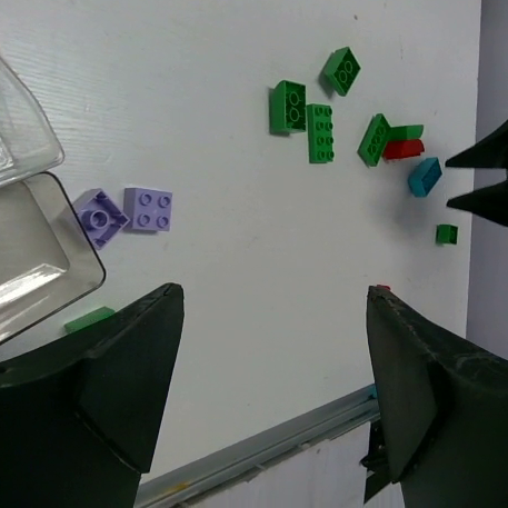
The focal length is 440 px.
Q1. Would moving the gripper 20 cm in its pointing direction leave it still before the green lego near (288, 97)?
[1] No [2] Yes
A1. 2

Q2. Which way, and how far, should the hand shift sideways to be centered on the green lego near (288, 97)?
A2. right: 0.3 cm

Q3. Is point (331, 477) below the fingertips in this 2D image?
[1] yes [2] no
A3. 1

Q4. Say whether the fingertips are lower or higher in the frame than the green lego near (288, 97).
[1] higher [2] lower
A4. 2

